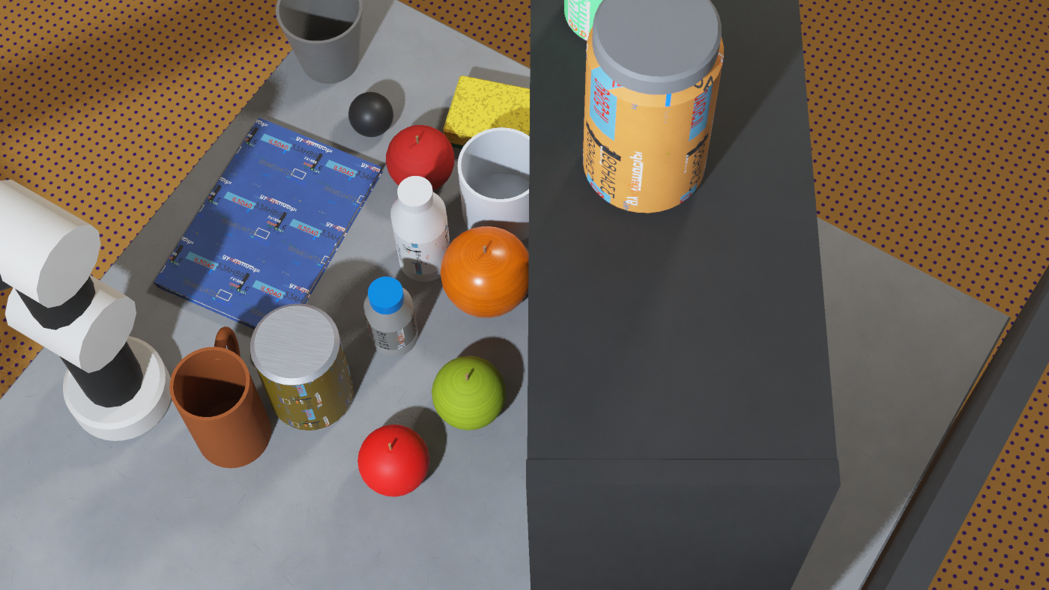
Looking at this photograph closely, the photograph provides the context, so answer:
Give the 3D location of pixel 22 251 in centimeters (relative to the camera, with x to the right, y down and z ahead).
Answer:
(-35.4, -3.1, 112.7)

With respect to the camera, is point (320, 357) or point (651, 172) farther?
point (320, 357)

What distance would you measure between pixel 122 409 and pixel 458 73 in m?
0.463

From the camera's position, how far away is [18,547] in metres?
1.357

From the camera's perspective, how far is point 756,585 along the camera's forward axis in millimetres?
992

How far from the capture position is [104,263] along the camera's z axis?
240.7cm

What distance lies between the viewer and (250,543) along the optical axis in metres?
1.355

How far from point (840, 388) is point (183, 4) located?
5.160ft

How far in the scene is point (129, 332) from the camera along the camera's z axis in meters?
1.287

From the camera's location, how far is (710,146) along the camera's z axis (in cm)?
91.9

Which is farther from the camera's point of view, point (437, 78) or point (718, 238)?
point (437, 78)

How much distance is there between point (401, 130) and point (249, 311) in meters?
0.217

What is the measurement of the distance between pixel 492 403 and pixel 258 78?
1331mm

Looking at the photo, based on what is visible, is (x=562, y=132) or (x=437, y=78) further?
(x=437, y=78)

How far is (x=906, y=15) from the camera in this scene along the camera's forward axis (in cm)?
258.6

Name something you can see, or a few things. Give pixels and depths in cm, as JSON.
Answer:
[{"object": "jar", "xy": [650, 99], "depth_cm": 79.6}, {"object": "mug", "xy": [496, 177], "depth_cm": 150.6}]

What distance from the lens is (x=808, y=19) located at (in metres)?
2.585

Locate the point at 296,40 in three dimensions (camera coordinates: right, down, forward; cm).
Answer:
(-21.2, -23.6, 148.5)
